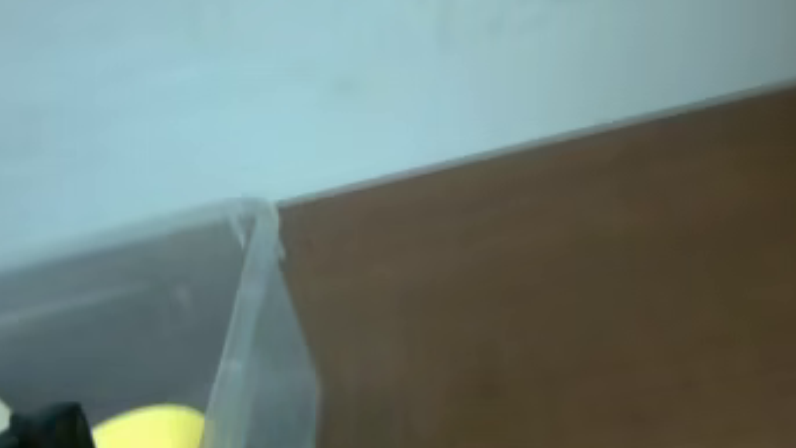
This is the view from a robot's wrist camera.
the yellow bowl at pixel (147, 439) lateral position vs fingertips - 16.8 cm left
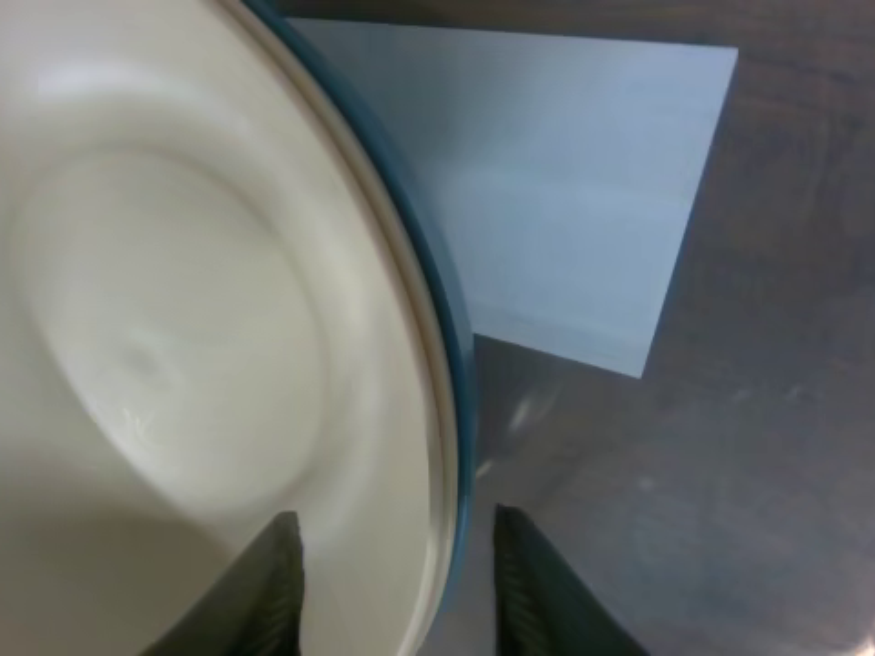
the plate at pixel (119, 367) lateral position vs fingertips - 8.6 cm left
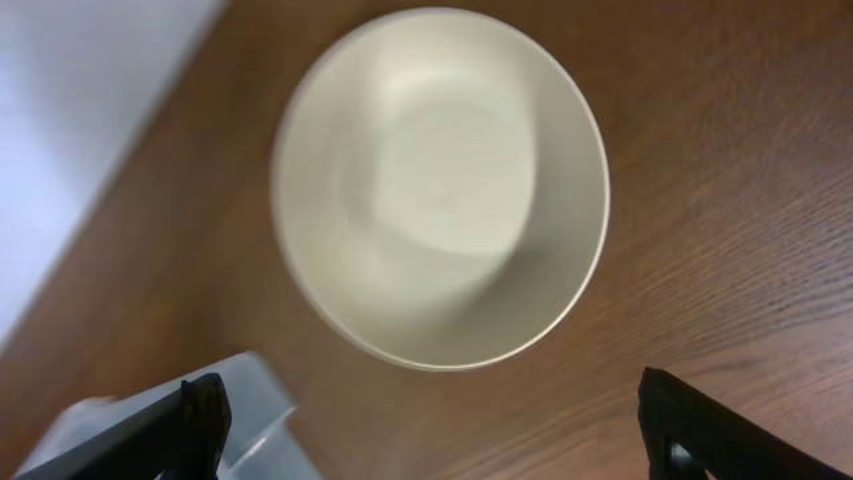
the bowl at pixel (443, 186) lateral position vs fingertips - 1.2 cm right
